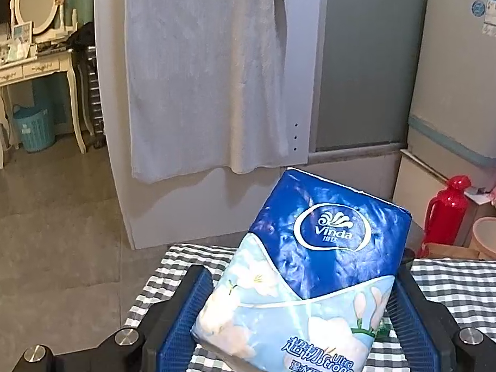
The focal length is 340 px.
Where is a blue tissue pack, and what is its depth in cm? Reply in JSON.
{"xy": [293, 312], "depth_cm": 9.3}
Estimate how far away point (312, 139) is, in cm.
131.5
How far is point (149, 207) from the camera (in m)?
1.12
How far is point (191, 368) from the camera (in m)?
0.30
